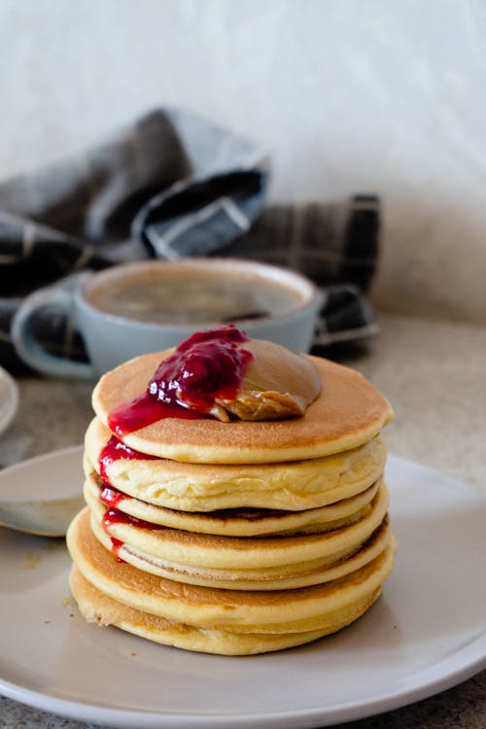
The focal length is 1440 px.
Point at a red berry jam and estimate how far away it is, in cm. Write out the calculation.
Location: (189, 380)
Edges: (113, 432), (248, 339)
Apparent span = sqrt((248 - 113)**2 + (432 - 339)**2) = 164 px
Physical span ~ 5.3 cm
Distance = focal length * physical span / apparent span = 1440 * 5.3 / 164 = 46.5 cm
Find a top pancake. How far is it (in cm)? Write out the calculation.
Location: (253, 440)
Edges: (98, 417), (390, 420)
Apparent span = sqrt((390 - 98)**2 + (420 - 417)**2) = 292 px
Physical span ~ 9.2 cm
Distance = focal length * physical span / apparent span = 1440 * 9.2 / 292 = 45.4 cm
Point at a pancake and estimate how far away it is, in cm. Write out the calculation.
Location: (227, 603)
Edges: (82, 573), (364, 608)
Apparent span = sqrt((364 - 82)**2 + (608 - 573)**2) = 284 px
Physical span ~ 9.0 cm
Distance = focal length * physical span / apparent span = 1440 * 9.0 / 284 = 45.6 cm
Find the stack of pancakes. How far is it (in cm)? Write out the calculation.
Location: (234, 521)
Edges: (71, 550), (386, 492)
Apparent span = sqrt((386 - 71)**2 + (550 - 492)**2) = 320 px
Physical span ~ 10.0 cm
Distance = focal length * physical span / apparent span = 1440 * 10.0 / 320 = 45.0 cm
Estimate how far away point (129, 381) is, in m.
0.496
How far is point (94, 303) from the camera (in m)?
0.669
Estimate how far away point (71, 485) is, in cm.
55.3
